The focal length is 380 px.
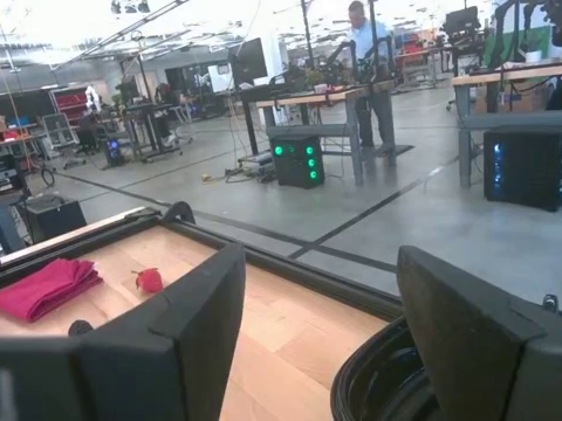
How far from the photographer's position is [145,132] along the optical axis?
193.82 inches

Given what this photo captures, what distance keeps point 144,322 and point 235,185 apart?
3940mm

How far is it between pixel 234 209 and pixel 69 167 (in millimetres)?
2866

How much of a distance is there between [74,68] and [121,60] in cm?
55.2

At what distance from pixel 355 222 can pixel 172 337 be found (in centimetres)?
260.9

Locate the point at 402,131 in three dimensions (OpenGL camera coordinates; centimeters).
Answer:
(140.6, 91.7, -439.7)

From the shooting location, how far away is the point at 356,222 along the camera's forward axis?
102.87 inches

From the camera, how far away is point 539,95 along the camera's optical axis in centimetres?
272.8

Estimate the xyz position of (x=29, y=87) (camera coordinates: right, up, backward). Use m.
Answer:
(-2.945, 1.449, -4.442)

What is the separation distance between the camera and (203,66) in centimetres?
481.5

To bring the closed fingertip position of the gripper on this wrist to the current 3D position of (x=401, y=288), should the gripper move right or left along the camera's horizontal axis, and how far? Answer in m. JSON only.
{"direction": "right", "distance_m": 0.021}

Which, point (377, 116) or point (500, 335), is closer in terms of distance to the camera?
point (500, 335)

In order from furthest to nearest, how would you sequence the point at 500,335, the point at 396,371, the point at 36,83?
the point at 36,83
the point at 396,371
the point at 500,335

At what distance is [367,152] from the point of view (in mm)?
3745

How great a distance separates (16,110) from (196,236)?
4870 millimetres

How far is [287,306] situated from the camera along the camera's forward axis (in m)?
0.454

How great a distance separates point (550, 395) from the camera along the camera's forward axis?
5.2 centimetres

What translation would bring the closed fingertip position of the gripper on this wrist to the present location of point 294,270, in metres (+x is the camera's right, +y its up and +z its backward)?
(0.006, -0.061, -0.391)

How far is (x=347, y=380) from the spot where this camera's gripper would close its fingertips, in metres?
0.191

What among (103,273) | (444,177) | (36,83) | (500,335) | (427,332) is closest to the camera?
(500,335)

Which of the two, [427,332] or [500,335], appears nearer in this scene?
[500,335]

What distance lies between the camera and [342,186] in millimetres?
3327

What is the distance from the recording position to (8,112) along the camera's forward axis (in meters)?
4.409

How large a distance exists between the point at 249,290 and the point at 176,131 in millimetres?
4980

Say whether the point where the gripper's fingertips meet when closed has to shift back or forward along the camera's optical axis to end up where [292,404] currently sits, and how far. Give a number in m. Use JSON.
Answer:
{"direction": "forward", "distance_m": 0.203}

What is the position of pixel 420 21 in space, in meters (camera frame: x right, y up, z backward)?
(1.659, 2.242, -4.464)

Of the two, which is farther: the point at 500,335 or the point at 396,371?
the point at 396,371
